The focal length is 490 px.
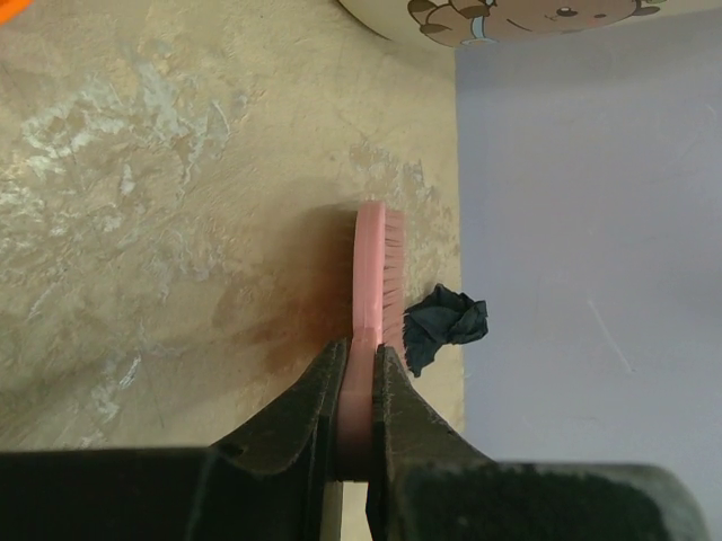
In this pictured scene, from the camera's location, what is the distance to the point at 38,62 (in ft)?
0.445

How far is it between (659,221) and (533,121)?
106 mm

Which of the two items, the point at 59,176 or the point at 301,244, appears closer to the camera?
the point at 59,176

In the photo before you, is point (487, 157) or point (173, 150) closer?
point (173, 150)

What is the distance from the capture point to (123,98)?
154 mm

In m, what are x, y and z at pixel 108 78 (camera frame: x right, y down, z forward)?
(-0.076, -0.058, 0.150)

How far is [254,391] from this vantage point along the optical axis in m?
0.203

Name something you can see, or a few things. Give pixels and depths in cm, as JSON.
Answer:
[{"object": "navy-black paper scrap", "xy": [446, 325], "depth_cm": 30.8}, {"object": "pink brush", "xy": [375, 271], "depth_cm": 18.1}]

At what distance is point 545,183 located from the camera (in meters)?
0.333

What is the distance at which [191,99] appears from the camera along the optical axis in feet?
0.564

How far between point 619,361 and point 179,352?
29.4 cm

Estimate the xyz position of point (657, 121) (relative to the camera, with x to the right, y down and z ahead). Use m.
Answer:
(0.184, -0.093, 0.289)

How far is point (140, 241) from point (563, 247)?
0.907 feet

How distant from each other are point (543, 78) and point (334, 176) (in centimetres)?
18.2

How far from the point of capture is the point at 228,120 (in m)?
0.185

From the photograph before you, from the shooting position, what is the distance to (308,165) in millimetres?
220

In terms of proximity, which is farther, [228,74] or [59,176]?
[228,74]

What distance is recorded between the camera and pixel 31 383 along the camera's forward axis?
0.138m
